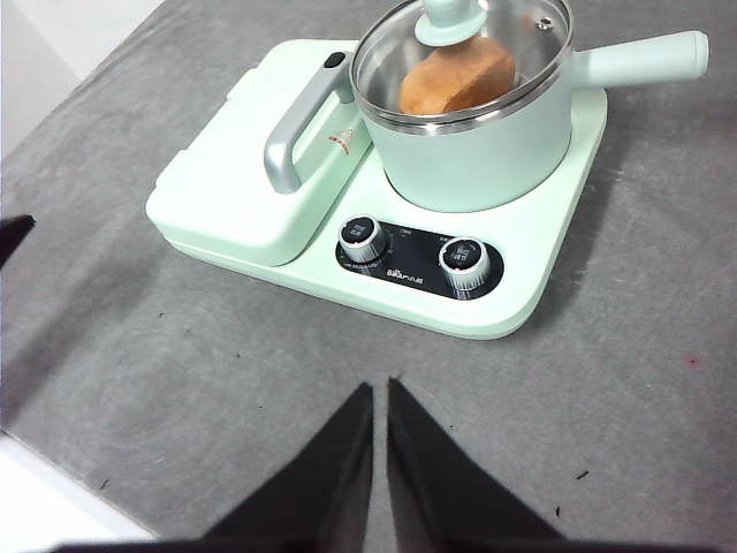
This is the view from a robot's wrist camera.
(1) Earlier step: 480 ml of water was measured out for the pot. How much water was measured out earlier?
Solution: 480 ml of water
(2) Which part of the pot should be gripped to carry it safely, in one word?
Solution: Handle
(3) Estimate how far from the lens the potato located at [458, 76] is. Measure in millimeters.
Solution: 361
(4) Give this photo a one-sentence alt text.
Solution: A pale green countertop cooking appliance with two control knobs and a lidded pot sits on a dark gray surface.
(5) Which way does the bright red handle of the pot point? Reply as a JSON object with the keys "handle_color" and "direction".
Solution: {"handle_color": "pale mint green, not bright red", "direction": "right"}
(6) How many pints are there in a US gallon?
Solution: There are 8 pints in a US gallon.
